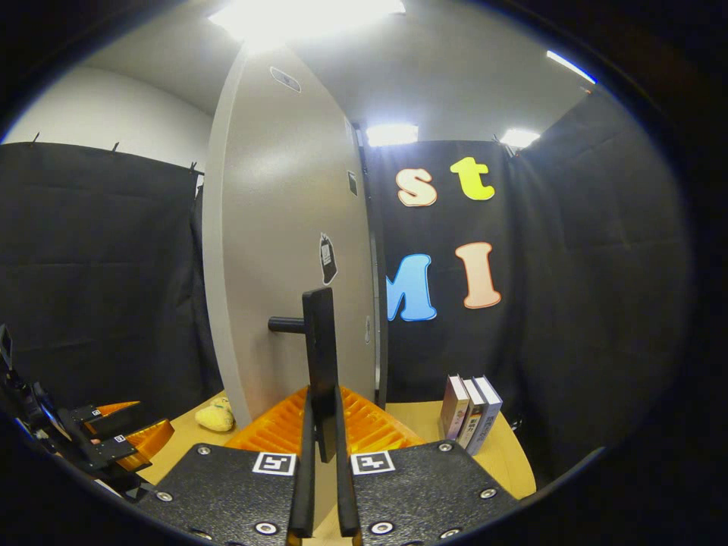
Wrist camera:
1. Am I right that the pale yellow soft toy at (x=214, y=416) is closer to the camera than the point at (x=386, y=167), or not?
Yep
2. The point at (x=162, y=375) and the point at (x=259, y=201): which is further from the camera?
The point at (x=162, y=375)
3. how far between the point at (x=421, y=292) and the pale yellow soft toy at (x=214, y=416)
92.7 cm
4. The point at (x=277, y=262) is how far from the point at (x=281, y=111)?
14.8 cm
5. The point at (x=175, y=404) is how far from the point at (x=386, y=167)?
176.4 cm
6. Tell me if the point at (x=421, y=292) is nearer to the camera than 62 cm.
Nope
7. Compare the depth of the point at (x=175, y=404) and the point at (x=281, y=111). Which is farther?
The point at (x=175, y=404)
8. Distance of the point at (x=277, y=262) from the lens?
13.7 cm
